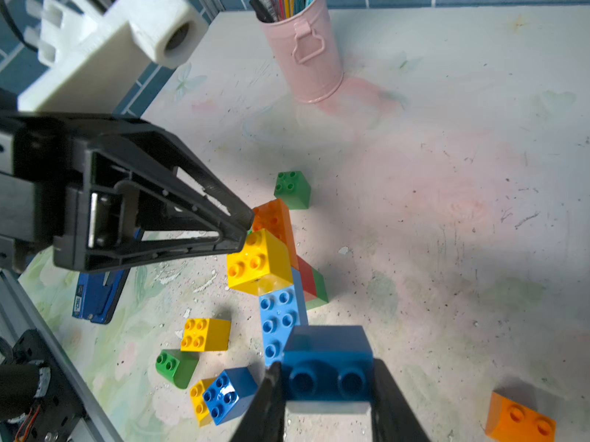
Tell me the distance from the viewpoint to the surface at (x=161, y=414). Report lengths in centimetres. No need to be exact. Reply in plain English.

In this image, the depth of the surface at (x=161, y=414) is roughly 31 centimetres.

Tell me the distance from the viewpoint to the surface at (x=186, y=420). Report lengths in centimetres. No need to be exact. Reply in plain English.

In this image, the depth of the surface at (x=186, y=420) is roughly 29 centimetres.

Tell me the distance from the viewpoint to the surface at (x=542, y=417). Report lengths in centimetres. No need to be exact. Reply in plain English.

In this image, the depth of the surface at (x=542, y=417) is roughly 16 centimetres.

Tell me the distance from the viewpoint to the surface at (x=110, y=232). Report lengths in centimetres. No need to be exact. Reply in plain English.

In this image, the depth of the surface at (x=110, y=232) is roughly 14 centimetres.

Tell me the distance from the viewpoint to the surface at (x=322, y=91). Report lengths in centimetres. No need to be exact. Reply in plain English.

In this image, the depth of the surface at (x=322, y=91) is roughly 40 centimetres.

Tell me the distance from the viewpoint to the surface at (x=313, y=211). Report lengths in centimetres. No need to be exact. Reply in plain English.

In this image, the depth of the surface at (x=313, y=211) is roughly 33 centimetres.

